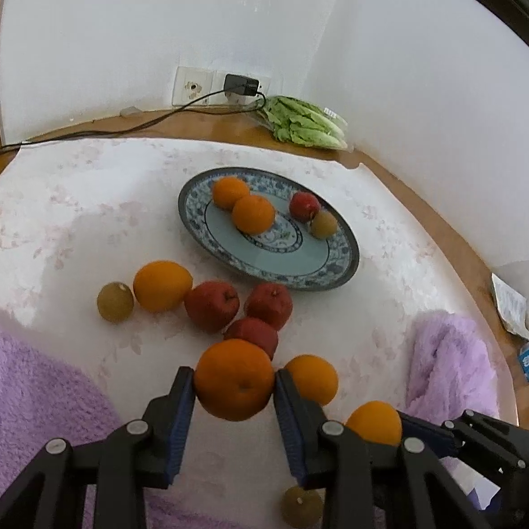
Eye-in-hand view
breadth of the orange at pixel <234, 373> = 3 cm.
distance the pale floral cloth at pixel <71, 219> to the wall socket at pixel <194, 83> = 43 cm.
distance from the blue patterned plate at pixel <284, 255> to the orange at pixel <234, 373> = 15 cm.
